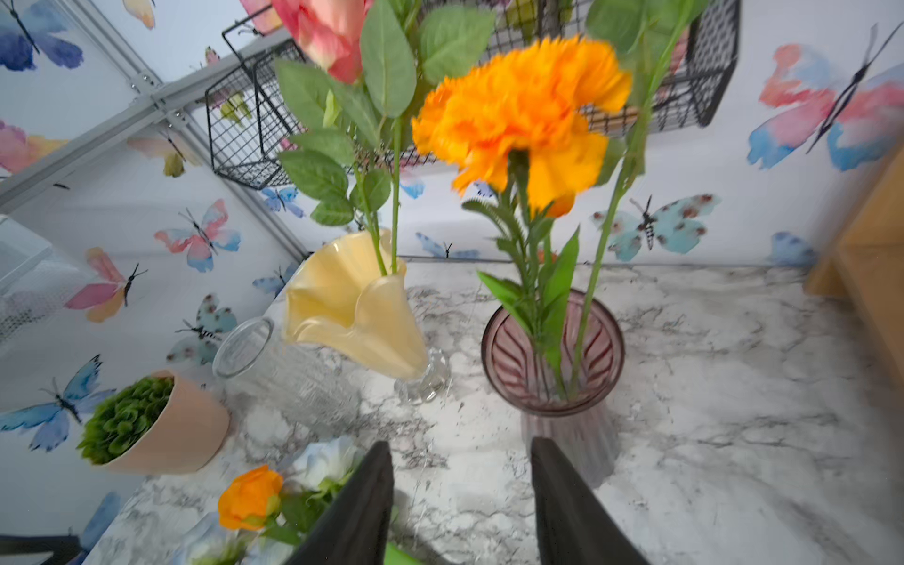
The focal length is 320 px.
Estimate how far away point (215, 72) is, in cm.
48.8
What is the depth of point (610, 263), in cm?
51.7
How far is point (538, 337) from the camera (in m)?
0.232
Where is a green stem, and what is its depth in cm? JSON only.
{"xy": [397, 124], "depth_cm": 22.1}
